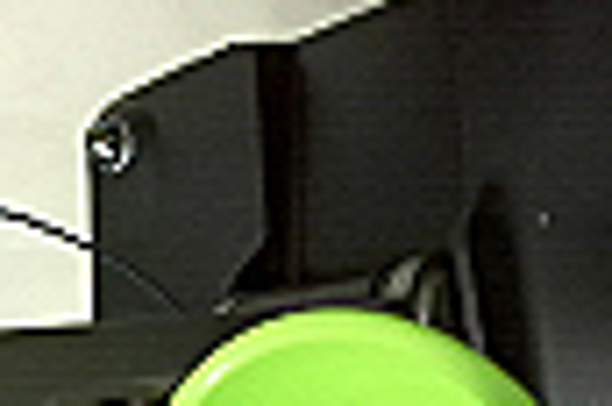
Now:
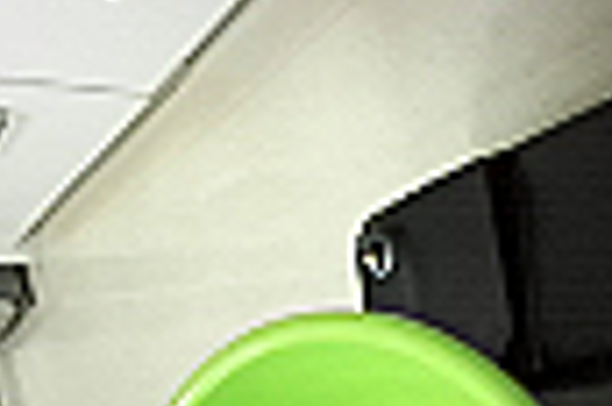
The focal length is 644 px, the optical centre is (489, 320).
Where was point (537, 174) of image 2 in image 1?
[313, 71]
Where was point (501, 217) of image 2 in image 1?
[267, 110]
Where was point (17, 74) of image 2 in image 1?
out of view
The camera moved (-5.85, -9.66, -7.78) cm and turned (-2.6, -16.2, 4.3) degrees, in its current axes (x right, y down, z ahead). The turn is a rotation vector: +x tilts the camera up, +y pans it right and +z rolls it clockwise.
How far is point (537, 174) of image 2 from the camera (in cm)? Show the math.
In image 1: (313, 71)
Lens distortion: small
With the camera's turn undone = (313, 71) rotated by (2.6, 16.2, -4.3) degrees = (479, 54)
Shift in y = 54 - 174 = -120 px
Pixels from centre = 54 - 320 = -266 px
Depth = (focal length × move down - pixels from centre × move ahead) / shift = (644 × (-9.66) - (-266) × (-7.78)) / (-120) = (-6221.04 - 2069.48) / (-120) = -8290.52 / (-120) = 69.1 cm
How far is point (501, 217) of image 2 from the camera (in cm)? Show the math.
In image 1: (267, 110)
Lens distortion: small
With the camera's turn undone = (267, 110) rotated by (2.6, 16.2, -4.3) degrees = (440, 100)
Shift in y = 100 - 217 = -117 px
Pixels from centre = 100 - 320 = -220 px
Depth = (focal length × move down - pixels from centre × move ahead) / shift = (644 × (-9.66) - (-220) × (-7.78)) / (-117) = (-6221.04 - 1711.6) / (-117) = -7932.64 / (-117) = 67.8 cm
